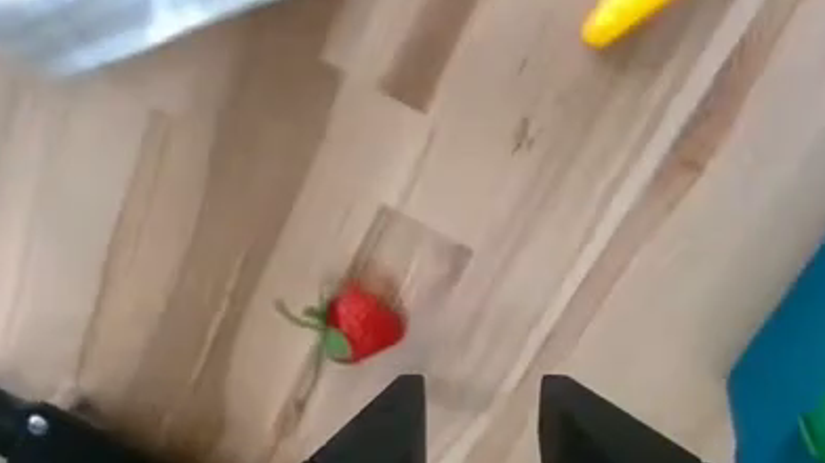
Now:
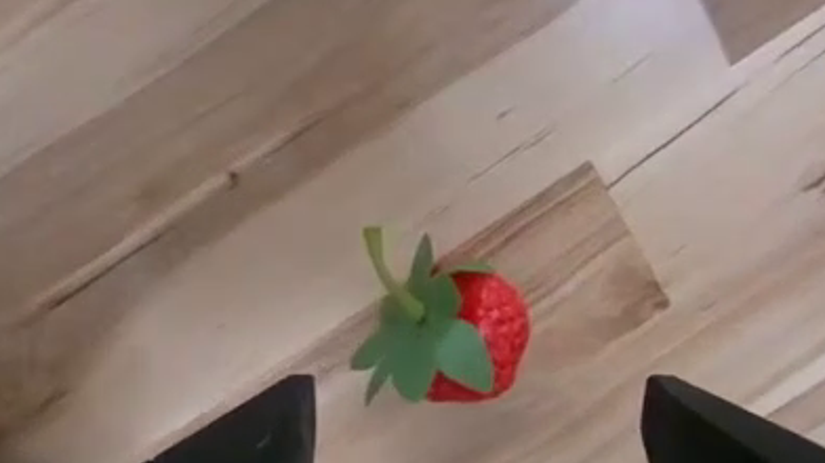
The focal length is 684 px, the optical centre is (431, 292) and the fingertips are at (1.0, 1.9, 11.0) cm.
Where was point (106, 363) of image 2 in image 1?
[232, 395]
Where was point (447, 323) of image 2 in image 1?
[328, 329]
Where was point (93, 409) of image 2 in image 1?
[239, 418]
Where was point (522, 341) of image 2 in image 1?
[380, 317]
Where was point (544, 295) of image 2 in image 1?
[402, 278]
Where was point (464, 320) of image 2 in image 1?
[334, 327]
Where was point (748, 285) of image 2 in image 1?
[516, 218]
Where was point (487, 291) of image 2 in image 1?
[342, 306]
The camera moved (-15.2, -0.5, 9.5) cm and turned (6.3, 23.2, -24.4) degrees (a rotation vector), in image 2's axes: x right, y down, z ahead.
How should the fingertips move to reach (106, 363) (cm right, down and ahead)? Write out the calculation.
In image 1: (232, 395)
Lens distortion: small
Without the rotation = (232, 395) rotated by (-6.3, -23.2, 24.4) degrees = (-184, 321)
Shift in x = -184 - 106 = -290 px
Pixels from centre = -184 - 431 = -615 px
Depth = (focal length × move right - pixels from centre × move ahead) / shift = (684 × (-15.2) - (-615) × 9.5) / (-290) = (-10396.8 - (-5842.5)) / (-290) = -4554.3 / (-290) = 15.7 cm
Right of the camera = (x - centre x) × depth / focal length = (106 - 431) × 15.7 / 684 = -7.5 cm
Down from the camera = (y - centre y) × depth / focal length = (363 - 292) × 15.7 / 684 = 1.6 cm
Offset = (right, down, depth) - fingertips = (-7.5, 1.6, 15.7) - (1.0, 1.9, 11.0) = (-8.5, -0.3, 4.7) cm
Between the fingers? no
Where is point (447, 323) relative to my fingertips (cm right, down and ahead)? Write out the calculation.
In image 1: (328, 329)
Lens distortion: small
Without the rotation = (328, 329) rotated by (-6.3, -23.2, 24.4) degrees = (-11, 296)
Shift in x = -11 - 447 = -458 px
Pixels from centre = -11 - 431 = -442 px
Depth = (focal length × move right - pixels from centre × move ahead) / shift = (684 × (-15.2) - (-442) × 9.5) / (-458) = (-10396.8 - (-4199)) / (-458) = -6197.8 / (-458) = 13.5 cm
Right of the camera = (x - centre x) × depth / focal length = (447 - 431) × 13.5 / 684 = 0.3 cm
Down from the camera = (y - centre y) × depth / focal length = (323 - 292) × 13.5 / 684 = 0.6 cm
Offset = (right, down, depth) - fingertips = (0.3, 0.6, 13.5) - (1.0, 1.9, 11.0) = (-0.7, -1.3, 2.5) cm
Between the fingers? no
